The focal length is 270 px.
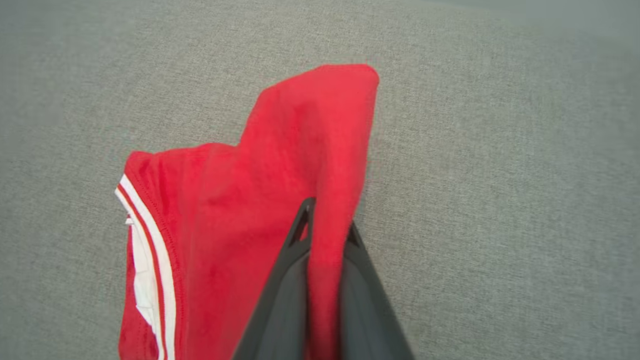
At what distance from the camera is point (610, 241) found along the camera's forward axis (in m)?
0.21

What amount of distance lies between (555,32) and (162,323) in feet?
1.44

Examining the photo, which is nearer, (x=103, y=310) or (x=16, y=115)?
(x=103, y=310)

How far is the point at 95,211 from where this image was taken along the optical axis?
0.696 ft

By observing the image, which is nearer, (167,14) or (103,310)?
(103,310)

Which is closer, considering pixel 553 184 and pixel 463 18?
pixel 553 184

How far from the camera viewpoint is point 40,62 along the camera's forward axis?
0.877 feet

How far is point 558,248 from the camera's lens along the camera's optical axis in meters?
0.20

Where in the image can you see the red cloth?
(268,205)

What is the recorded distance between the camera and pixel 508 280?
0.20 meters

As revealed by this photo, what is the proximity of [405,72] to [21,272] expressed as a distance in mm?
366

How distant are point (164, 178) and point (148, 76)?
12.2 centimetres

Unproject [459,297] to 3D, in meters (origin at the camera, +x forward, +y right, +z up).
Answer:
(0.194, 0.098, -0.083)

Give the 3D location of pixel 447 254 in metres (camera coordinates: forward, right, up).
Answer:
(0.201, 0.093, -0.054)

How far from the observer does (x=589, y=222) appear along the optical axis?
21.2 centimetres

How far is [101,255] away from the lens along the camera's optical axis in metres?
0.20

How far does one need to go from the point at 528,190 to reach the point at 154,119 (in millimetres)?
317

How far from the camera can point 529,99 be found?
0.25 m
